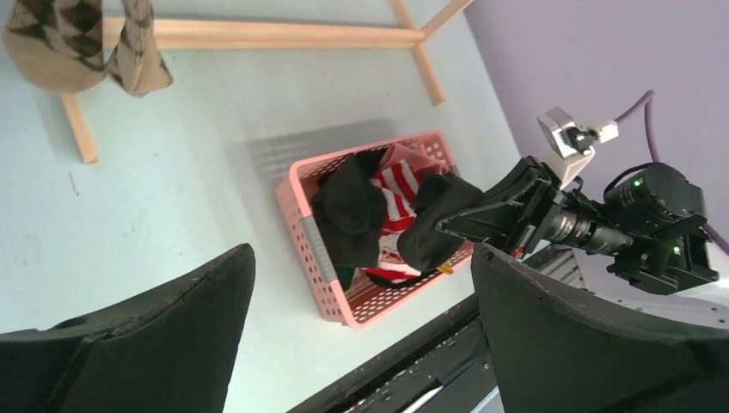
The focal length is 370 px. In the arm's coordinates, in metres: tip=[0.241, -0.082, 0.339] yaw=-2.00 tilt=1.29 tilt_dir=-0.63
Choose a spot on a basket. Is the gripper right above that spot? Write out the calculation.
Basket: pixel (322, 258)
Where the gripper would land: (201, 309)
Offset right in the picture ~ 0.108 m
Offset up in the picture ~ 0.054 m
Picture right, in the arm's axes = (cos(yaw), sin(yaw)) = (cos(-2.00), sin(-2.00)) = (-0.416, -0.909)
Picture up, in the arm's axes = (-sin(yaw), cos(yaw)) = (0.909, -0.416)
Move = offset right * picture right + offset up * picture up = 0.108 * (-0.416, -0.909) + 0.054 * (0.909, -0.416) = (0.004, -0.121) m
New position = tip + move = (0.241, -0.082) + (0.004, -0.121) = (0.245, -0.203) m
Distance to move = sqrt(0.004**2 + (-0.121)**2) = 0.121 m
Lined up (within 0.02 m)? 0.121 >= 0.02, so no
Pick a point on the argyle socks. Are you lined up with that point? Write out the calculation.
Argyle socks: pixel (60, 43)
Where the gripper would land: (201, 309)
Offset right in the picture ~ -0.160 m
Offset up in the picture ~ 0.203 m
Picture right, in the arm's axes = (cos(yaw), sin(yaw)) = (cos(-2.00), sin(-2.00)) = (-0.416, -0.909)
Picture up, in the arm's axes = (-sin(yaw), cos(yaw)) = (0.909, -0.416)
Move = offset right * picture right + offset up * picture up = -0.160 * (-0.416, -0.909) + 0.203 * (0.909, -0.416) = (0.251, 0.061) m
New position = tip + move = (0.241, -0.082) + (0.251, 0.061) = (0.492, -0.021) m
Distance to move = sqrt(0.251**2 + 0.061**2) = 0.258 m
Lined up (within 0.02 m)? 0.258 >= 0.02, so no
